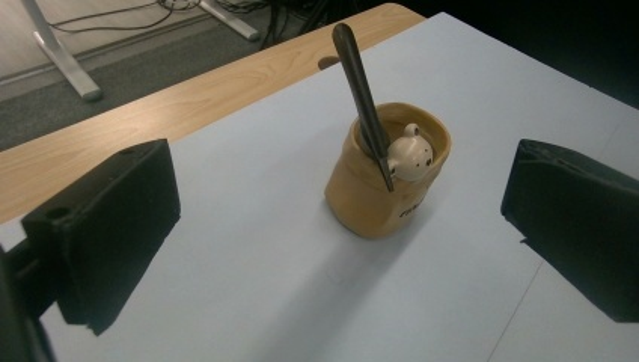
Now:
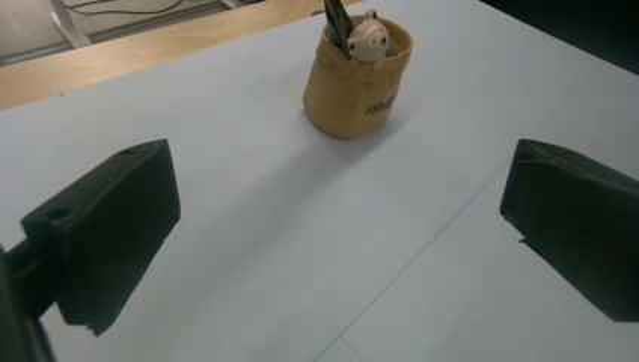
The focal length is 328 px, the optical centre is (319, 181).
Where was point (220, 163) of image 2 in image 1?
[239, 285]
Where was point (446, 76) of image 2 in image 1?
[471, 139]
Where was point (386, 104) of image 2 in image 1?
[419, 203]
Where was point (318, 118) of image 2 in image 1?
[344, 218]
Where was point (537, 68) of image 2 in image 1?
[562, 121]
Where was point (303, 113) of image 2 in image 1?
[325, 206]
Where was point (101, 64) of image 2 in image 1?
[95, 145]
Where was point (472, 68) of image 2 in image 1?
[496, 127]
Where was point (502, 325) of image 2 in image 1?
out of view
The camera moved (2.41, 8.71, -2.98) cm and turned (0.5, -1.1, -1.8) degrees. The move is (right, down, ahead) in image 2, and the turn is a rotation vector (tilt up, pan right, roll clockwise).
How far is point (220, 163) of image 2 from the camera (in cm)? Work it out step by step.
Same point in image 1: (239, 285)
Lens distortion: small
Without the rotation = (239, 285) rotated by (-0.5, 1.1, 1.8) degrees = (242, 285)
Disparity in y = 285 − 163 = 122 px
Pixels from centre = 285 − 181 = 104 px
Depth = (focal length × move down − pixels from centre × move ahead) / disparity = (328 × 8.71 − 104 × (-2.98)) / 122 = (2856.88 − (-309.92)) / 122 = 3166.8 / 122 = 26.0 cm
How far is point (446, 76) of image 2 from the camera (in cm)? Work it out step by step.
Same point in image 1: (471, 139)
Lens distortion: small
Without the rotation = (471, 139) rotated by (-0.5, 1.1, 1.8) degrees = (480, 146)
Disparity in y = 146 − 76 = 70 px
Pixels from centre = 146 − 181 = -35 px
Depth = (focal length × move down − pixels from centre × move ahead) / disparity = (328 × 8.71 − (-35) × (-2.98)) / 70 = (2856.88 − 104.3) / 70 = 2752.58 / 70 = 39.3 cm
